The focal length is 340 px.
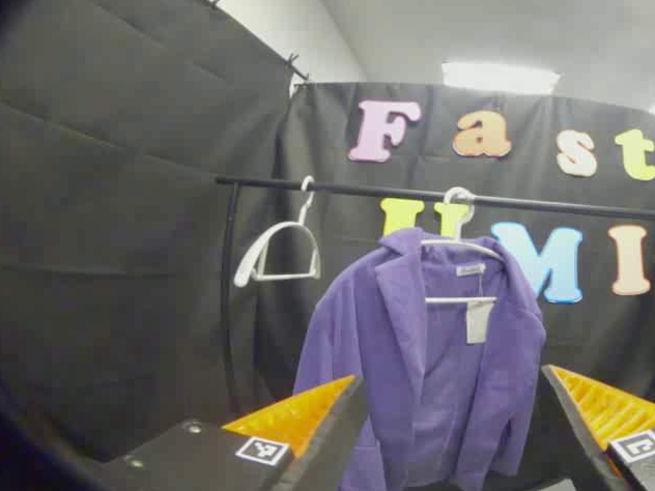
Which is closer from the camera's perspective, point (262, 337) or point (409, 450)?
point (409, 450)

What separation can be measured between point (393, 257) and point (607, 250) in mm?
994

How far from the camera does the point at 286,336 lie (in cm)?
129.7

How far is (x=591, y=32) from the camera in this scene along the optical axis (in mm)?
1303

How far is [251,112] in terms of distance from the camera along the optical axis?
135.7 cm

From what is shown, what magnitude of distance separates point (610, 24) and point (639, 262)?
1.978 metres

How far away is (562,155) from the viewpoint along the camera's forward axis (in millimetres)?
1035

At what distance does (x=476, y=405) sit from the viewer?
505 millimetres

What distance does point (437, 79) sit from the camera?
8.894 feet

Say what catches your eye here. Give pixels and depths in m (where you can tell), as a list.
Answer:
- white hanger (457,241)
- black rail (463,200)
- purple jacket (421,362): 0.442 m

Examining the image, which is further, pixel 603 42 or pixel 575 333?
pixel 603 42

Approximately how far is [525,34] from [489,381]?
2.620 meters

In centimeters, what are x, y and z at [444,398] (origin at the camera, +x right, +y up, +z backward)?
(18.4, -32.3, -51.9)

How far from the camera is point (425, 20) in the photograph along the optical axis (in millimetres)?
1889

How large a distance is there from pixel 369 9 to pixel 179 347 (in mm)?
2675

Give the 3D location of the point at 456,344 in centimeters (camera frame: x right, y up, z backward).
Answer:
(21.8, -20.9, -54.1)

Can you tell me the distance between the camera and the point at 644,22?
2.959 ft

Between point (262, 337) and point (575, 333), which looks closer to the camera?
point (575, 333)
